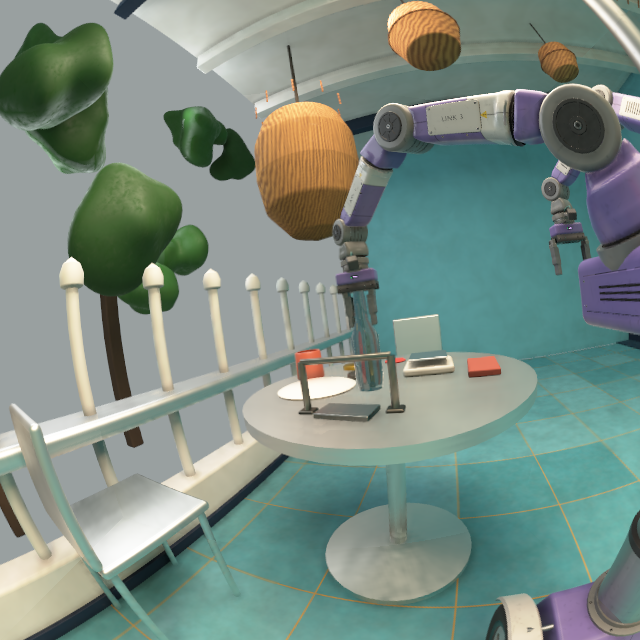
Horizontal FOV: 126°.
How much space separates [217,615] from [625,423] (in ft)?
8.182

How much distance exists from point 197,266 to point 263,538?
2.634m

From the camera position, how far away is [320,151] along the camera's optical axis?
4.660 feet

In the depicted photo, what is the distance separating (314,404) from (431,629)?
0.853m

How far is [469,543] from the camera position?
80.1cm

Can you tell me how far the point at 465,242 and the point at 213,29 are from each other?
12.581ft

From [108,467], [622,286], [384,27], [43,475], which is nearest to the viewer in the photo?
[622,286]

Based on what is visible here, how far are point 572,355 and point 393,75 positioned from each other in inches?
160.09

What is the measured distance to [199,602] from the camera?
65.5 centimetres

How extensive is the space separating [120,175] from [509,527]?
2.490 m

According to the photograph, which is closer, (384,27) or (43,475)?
(43,475)

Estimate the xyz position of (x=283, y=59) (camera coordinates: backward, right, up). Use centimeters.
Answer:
(-189.1, -33.1, 236.4)

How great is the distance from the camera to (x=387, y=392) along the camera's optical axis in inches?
30.72

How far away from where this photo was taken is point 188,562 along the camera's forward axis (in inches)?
34.64

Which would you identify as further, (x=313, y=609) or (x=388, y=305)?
(x=388, y=305)

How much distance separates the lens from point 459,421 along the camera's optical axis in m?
0.494

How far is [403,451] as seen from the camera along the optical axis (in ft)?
1.476

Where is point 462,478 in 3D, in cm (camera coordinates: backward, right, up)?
(-131.1, 78.4, -87.2)

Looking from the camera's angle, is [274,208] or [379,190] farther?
[274,208]

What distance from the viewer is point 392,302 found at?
13.369ft

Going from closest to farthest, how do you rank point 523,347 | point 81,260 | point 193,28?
point 81,260 < point 193,28 < point 523,347

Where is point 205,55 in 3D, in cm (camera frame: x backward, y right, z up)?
(-158.0, -95.0, 219.5)

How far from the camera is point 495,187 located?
335.9 centimetres
